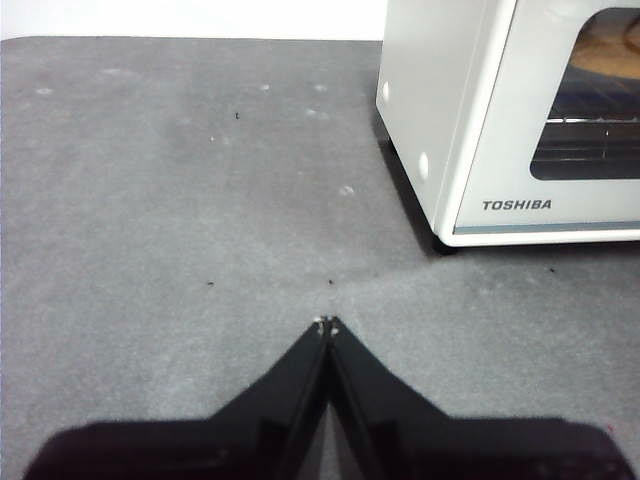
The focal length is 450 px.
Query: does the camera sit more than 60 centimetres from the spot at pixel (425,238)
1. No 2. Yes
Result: 1. No
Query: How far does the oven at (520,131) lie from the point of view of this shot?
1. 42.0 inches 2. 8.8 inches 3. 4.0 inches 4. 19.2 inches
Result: 2. 8.8 inches
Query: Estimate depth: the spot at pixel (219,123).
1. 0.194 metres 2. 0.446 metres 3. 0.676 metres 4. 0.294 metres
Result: 2. 0.446 metres
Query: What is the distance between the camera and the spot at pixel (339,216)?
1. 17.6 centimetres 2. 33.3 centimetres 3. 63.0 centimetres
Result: 2. 33.3 centimetres
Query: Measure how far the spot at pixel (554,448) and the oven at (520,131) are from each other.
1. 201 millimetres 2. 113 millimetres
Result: 1. 201 millimetres
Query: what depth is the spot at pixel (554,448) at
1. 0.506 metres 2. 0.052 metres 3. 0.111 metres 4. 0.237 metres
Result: 2. 0.052 metres
